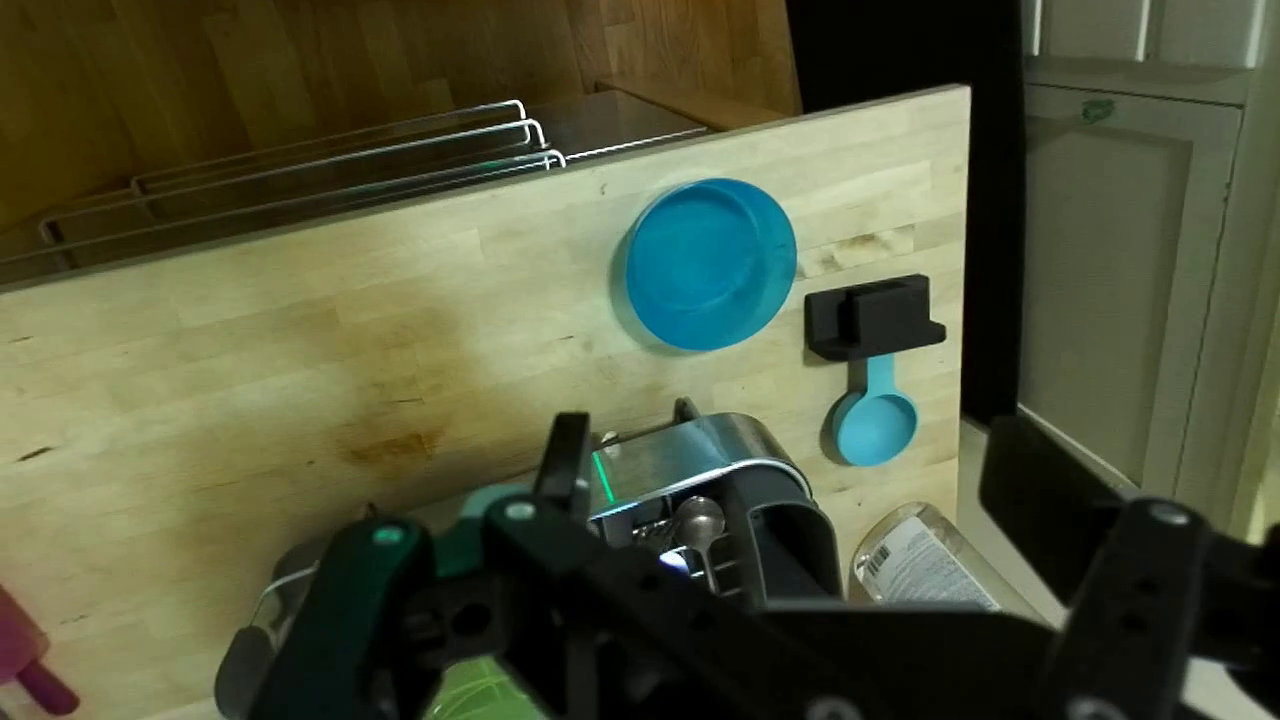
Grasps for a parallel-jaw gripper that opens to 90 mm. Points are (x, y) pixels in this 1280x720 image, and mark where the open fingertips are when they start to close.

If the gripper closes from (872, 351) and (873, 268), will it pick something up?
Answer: Yes

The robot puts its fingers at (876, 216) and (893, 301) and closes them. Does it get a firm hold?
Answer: No

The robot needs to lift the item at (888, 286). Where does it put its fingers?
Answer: [[900, 355], [910, 251]]

